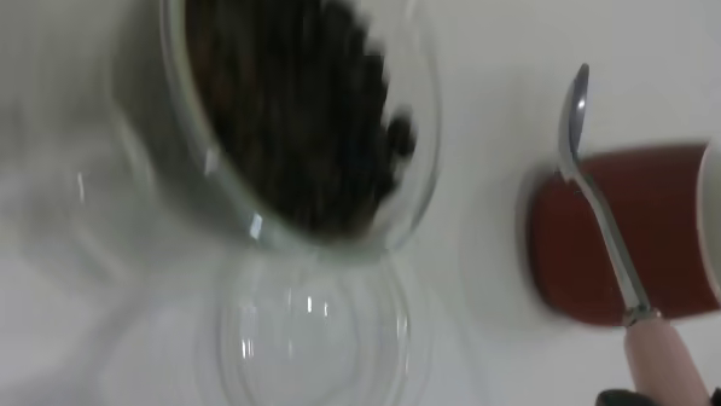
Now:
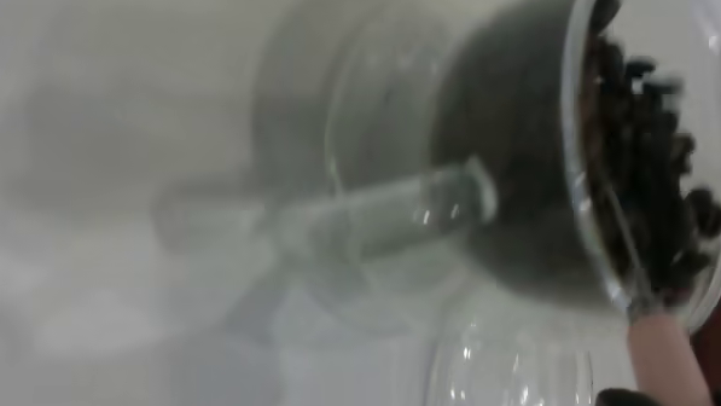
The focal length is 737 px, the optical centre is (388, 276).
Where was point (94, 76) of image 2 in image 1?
out of view
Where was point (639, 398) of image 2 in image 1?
on the gripper
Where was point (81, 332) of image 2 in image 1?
out of view
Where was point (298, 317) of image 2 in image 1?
[56, 307]
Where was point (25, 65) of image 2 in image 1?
out of view
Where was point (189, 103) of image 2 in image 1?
out of view
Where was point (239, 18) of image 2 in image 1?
out of view
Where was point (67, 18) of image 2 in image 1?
out of view
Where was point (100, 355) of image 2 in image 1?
out of view
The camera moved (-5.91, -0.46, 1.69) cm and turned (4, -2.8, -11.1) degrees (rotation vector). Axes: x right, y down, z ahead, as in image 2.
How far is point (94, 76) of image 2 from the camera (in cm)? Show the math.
Same point in image 1: out of view, so can't triangulate
Depth by eye ≈ 15.2 cm
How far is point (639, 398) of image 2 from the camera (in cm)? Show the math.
Same point in image 1: it moves with the camera, so can't triangulate
Depth by eye ≈ 11.3 cm
